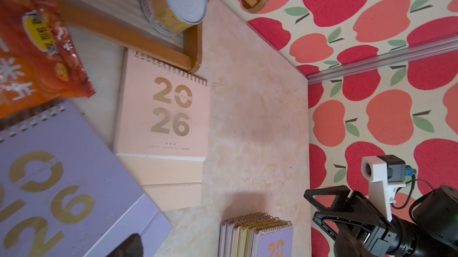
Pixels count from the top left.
Suppose the robot wants the lilac calendar at pixel (55, 195) dead centre in its view. Should it rotate the camera left or right? left
Say someone nudges the lilac calendar at pixel (55, 195) straight away from the middle of the picture. Would it slide right or left? left
